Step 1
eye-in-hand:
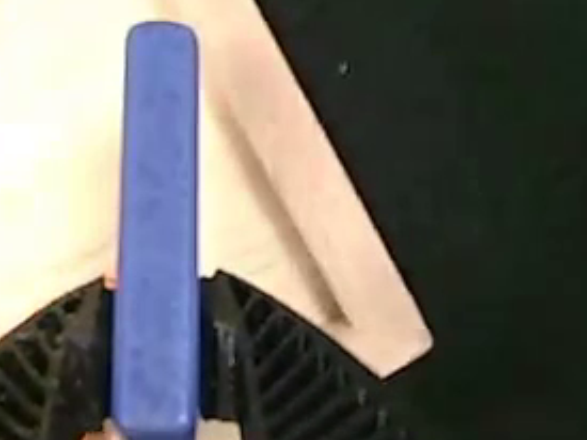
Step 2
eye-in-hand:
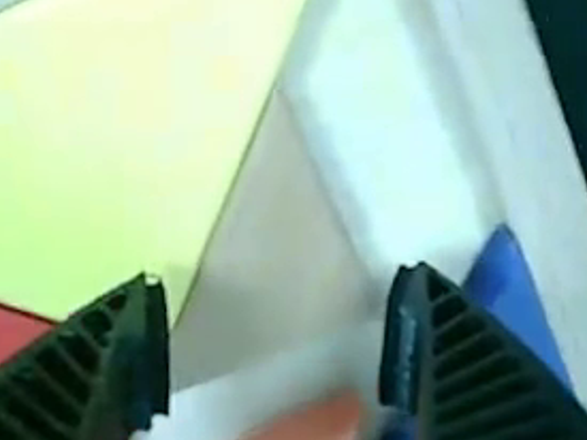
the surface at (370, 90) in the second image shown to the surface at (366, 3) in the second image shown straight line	0.5 inches
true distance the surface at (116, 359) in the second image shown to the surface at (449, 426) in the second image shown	1.5 inches
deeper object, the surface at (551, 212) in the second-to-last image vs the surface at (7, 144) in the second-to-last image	the surface at (551, 212) in the second-to-last image
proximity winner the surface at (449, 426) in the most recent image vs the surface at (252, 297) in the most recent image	the surface at (449, 426) in the most recent image
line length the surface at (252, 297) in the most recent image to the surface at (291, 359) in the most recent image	0.5 inches
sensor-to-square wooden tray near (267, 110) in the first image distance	6.1 inches
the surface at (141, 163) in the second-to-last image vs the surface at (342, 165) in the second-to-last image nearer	the surface at (141, 163) in the second-to-last image
